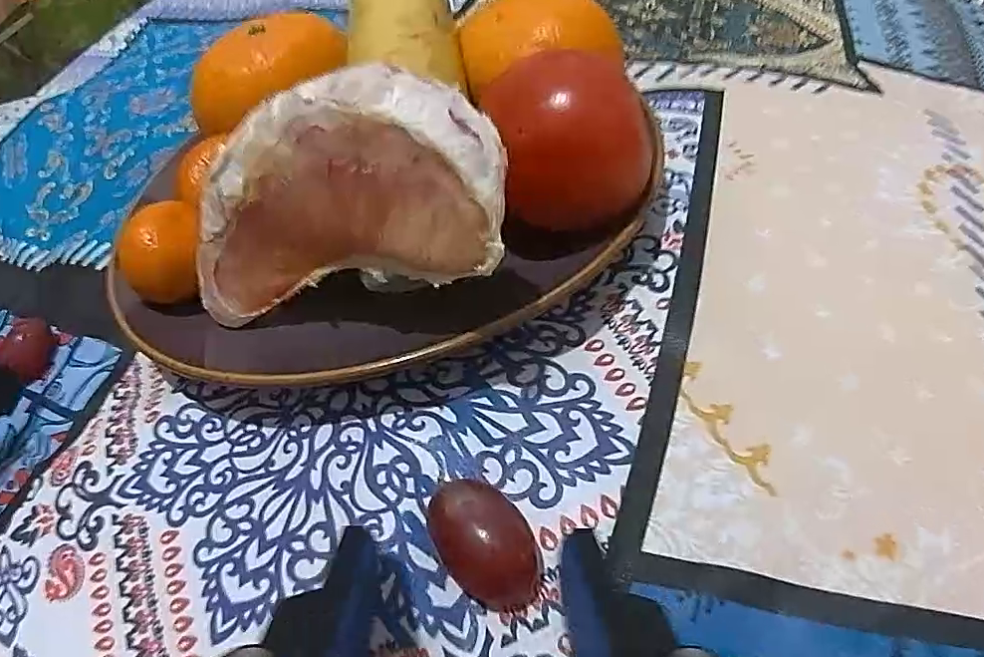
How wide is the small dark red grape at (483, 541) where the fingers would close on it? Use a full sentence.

The real width of the small dark red grape at (483, 541) is roughly 19 mm.

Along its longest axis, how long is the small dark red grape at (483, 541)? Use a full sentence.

End to end, the small dark red grape at (483, 541) spans about 31 mm.

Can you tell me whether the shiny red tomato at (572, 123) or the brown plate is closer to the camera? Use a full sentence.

Of the shiny red tomato at (572, 123) and the brown plate, the camera is closer to the shiny red tomato.

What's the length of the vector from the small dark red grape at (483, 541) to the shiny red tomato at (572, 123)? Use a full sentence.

The direct distance between the small dark red grape at (483, 541) and the shiny red tomato at (572, 123) works out to 99 mm.

